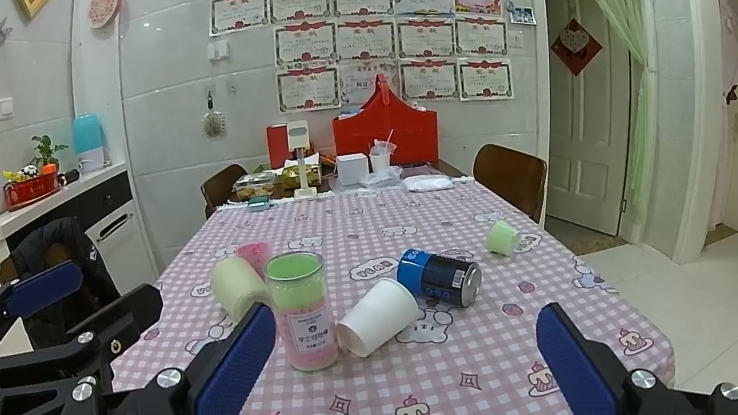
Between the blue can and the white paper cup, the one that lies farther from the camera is the blue can.
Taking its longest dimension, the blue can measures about twelve centimetres.
